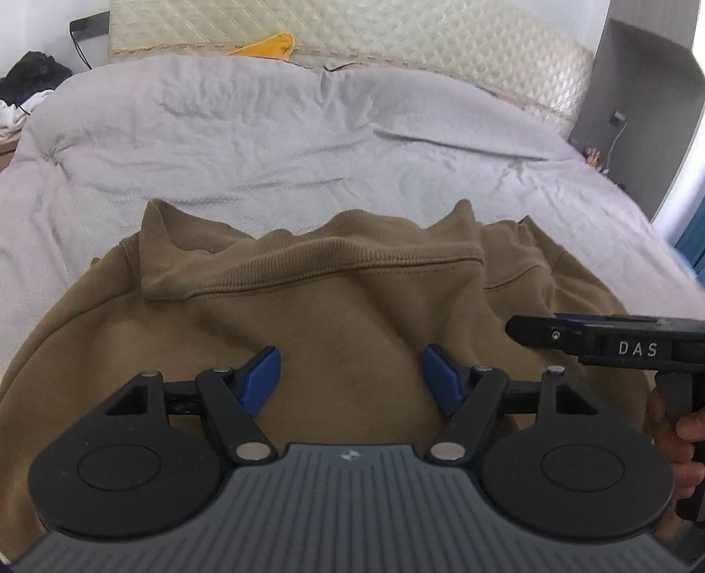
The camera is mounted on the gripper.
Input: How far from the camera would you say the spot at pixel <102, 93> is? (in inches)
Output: It's 19.3 inches away.
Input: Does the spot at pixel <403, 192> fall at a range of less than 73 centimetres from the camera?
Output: Yes
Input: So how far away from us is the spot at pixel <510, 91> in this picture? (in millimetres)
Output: Approximately 968 millimetres.
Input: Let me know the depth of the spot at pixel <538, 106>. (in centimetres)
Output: The spot at pixel <538, 106> sits about 101.8 centimetres away.
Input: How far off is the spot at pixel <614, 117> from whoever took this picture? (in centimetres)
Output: Estimated at 111.0 centimetres.
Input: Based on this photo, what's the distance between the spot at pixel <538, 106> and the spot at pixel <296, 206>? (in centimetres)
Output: 115.3 centimetres
